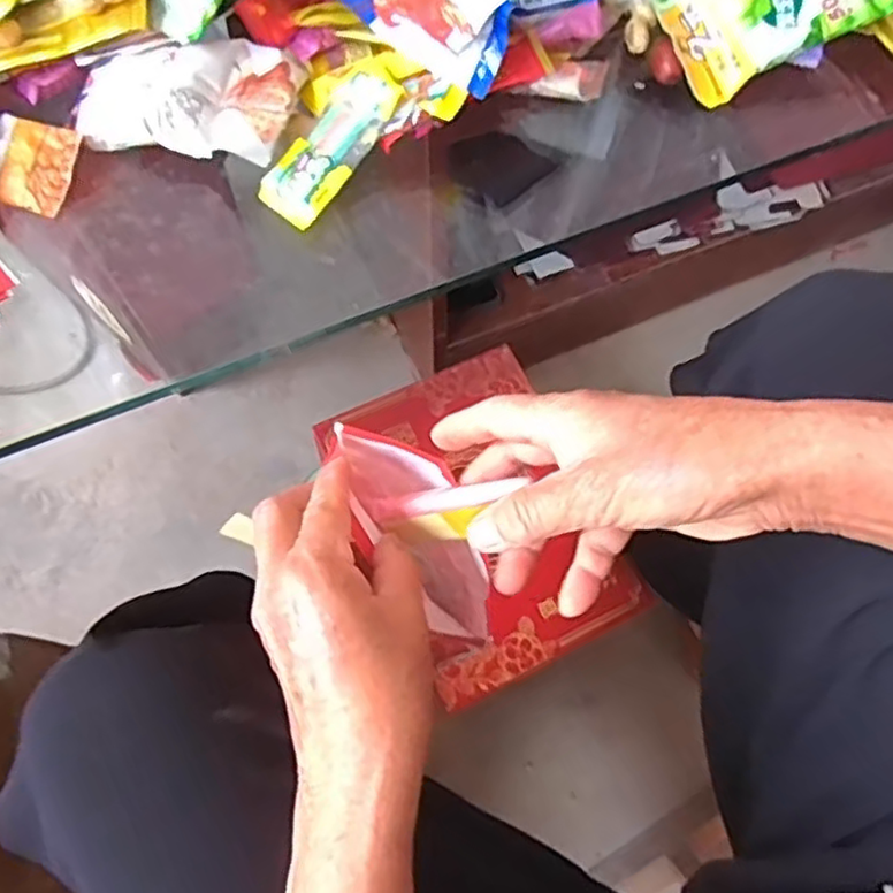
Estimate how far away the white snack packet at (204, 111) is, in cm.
42.2
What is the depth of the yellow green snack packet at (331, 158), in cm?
42.0
